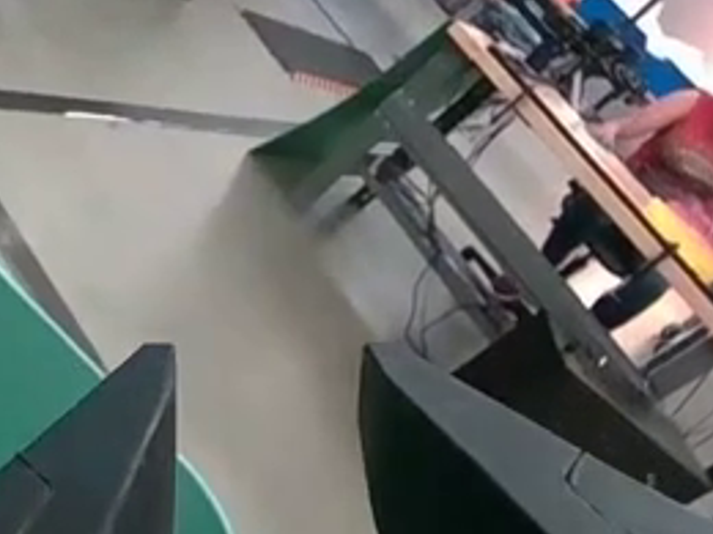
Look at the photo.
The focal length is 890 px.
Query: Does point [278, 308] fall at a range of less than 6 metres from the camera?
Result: Yes
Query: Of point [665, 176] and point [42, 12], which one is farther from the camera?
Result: Point [665, 176]
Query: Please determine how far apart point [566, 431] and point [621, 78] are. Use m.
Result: 1.35 metres
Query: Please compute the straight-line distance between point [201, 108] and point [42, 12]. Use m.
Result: 0.64 metres
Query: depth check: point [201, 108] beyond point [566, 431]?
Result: Yes
